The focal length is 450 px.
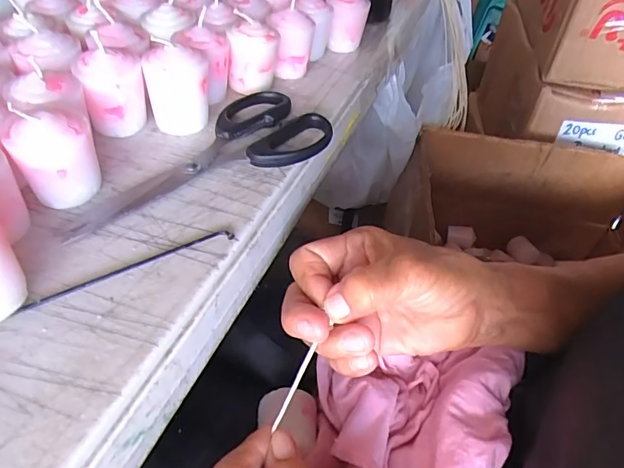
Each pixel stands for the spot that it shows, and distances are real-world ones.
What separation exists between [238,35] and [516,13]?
711mm

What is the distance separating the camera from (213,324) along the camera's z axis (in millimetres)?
225

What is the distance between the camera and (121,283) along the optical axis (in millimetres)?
210

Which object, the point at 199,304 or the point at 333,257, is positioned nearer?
the point at 199,304

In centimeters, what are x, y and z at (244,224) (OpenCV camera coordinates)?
(-3.6, -0.5, 24.5)

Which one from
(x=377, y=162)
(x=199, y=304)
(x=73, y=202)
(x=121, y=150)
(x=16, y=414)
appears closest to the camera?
(x=16, y=414)

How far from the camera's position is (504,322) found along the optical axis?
0.860ft

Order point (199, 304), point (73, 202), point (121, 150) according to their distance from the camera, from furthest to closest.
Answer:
point (121, 150) → point (73, 202) → point (199, 304)

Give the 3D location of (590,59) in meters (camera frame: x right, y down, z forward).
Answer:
(0.383, -0.239, 0.619)

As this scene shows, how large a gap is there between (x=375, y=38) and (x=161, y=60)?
24.1 centimetres

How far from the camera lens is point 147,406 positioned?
186mm

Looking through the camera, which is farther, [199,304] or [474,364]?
[474,364]

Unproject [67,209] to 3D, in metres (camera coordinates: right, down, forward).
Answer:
(-0.131, -0.013, 0.240)

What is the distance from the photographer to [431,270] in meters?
0.227

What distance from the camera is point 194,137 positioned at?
296 mm

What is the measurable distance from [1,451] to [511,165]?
697 mm

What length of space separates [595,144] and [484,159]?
0.184m

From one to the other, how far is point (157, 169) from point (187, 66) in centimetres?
6.5

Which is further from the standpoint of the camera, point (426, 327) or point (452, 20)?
point (452, 20)

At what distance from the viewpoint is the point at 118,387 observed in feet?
0.578

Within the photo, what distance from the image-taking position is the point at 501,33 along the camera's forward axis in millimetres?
925

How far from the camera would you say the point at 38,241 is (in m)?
0.224

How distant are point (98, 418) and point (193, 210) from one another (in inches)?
4.57
